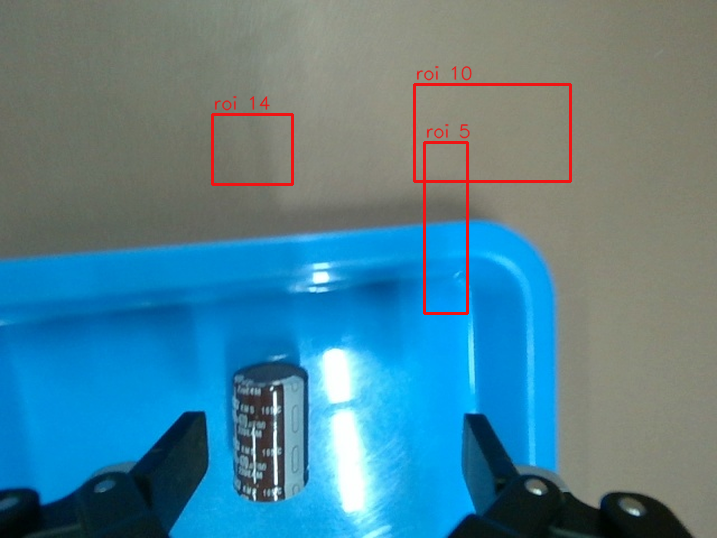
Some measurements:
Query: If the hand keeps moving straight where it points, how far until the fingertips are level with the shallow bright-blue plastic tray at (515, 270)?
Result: 1.5 centimeters
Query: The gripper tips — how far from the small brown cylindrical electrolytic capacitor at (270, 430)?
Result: 2.4 centimeters
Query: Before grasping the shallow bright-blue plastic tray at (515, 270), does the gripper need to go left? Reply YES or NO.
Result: NO
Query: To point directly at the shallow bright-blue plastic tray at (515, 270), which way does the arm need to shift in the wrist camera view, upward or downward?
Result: Up
